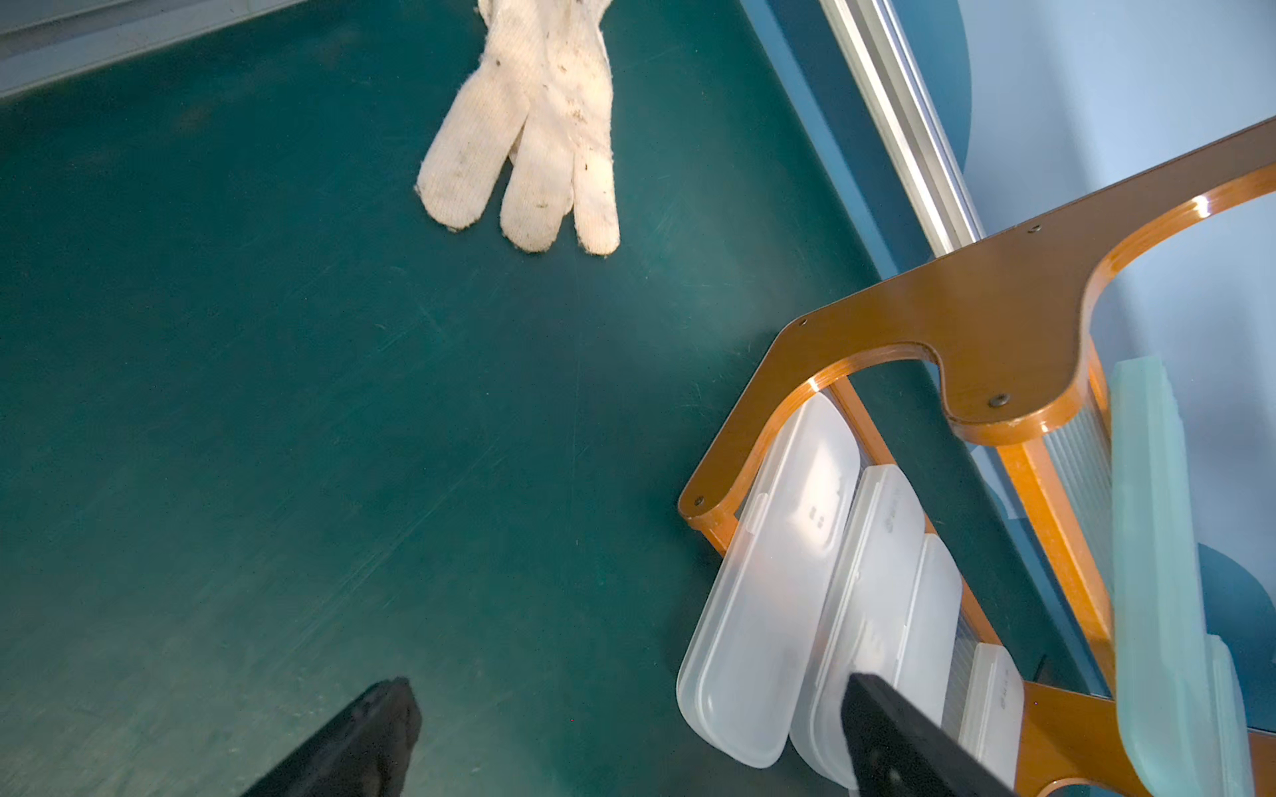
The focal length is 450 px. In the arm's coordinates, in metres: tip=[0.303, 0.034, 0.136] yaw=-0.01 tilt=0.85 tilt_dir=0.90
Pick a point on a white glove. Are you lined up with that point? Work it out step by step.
White glove: at (537, 137)
Spot straight below the gripper: (468, 597)
Gap right in the picture: about 0.019 m
Gap up in the picture: about 0.210 m
Picture right, in the arm's axes = (cos(yaw), sin(yaw)) = (cos(-0.01), sin(-0.01)) = (1.000, -0.010)
Picture up, in the arm's axes = (-sin(yaw), cos(yaw)) = (0.010, 1.000)
Move = gap right * picture right + gap up * picture up = 0.019 * (1.000, -0.010) + 0.210 * (0.010, 1.000) = (0.021, 0.210) m
New position = tip + move = (0.303, 0.034) + (0.021, 0.210) = (0.324, 0.244) m
Distance to move = sqrt(0.021^2 + 0.210^2) = 0.211 m
Lined up (within 0.02 m)? 0.211 >= 0.02, so no
